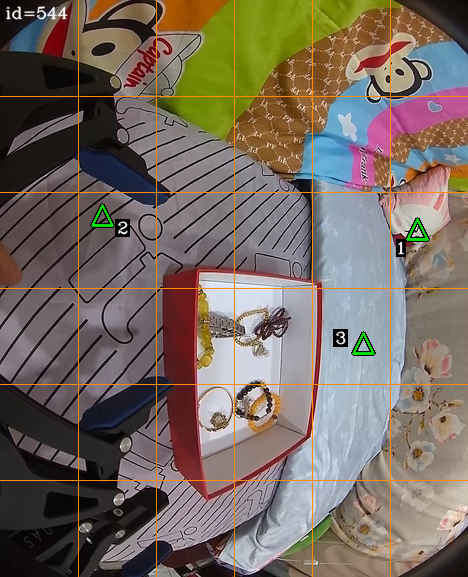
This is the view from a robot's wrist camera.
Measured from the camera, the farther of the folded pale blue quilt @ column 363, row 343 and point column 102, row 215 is the folded pale blue quilt @ column 363, row 343.
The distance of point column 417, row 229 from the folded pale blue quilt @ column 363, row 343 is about 23.2 inches.
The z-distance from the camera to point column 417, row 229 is 24.9 inches.
